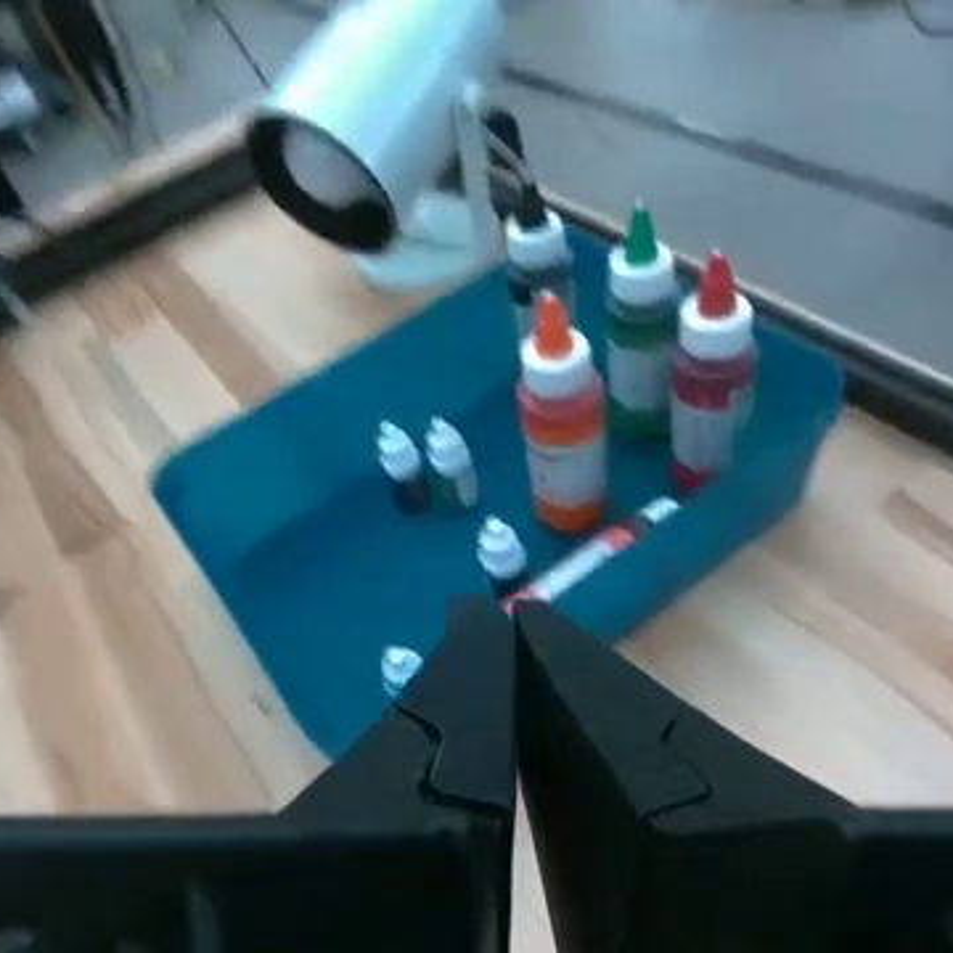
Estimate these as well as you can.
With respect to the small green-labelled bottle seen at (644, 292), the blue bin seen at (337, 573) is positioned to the left in the frame.
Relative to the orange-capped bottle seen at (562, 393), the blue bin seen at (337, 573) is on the left in the image.
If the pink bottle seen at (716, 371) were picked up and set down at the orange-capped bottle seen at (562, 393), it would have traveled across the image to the left.
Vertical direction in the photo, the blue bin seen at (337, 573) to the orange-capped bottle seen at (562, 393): up.
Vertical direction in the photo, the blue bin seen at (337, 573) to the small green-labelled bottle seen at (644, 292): up.
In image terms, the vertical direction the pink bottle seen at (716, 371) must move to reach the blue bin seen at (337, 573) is down.
